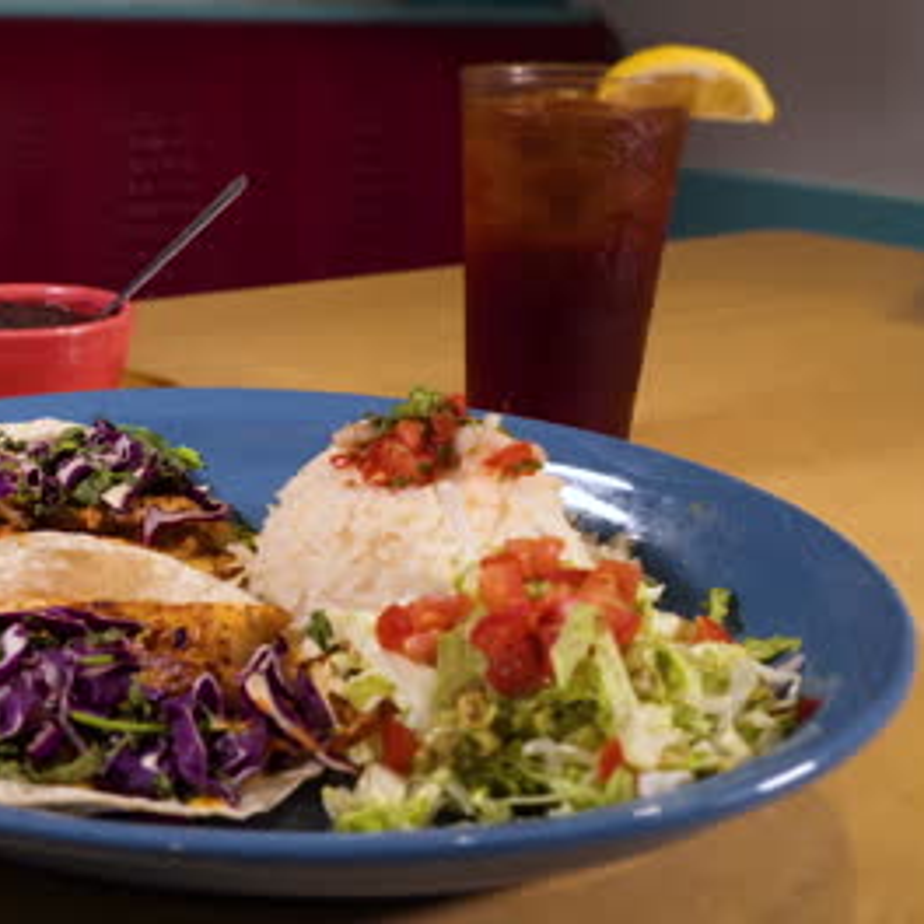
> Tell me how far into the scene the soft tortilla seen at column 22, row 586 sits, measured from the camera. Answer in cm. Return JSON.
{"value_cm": 62.4}
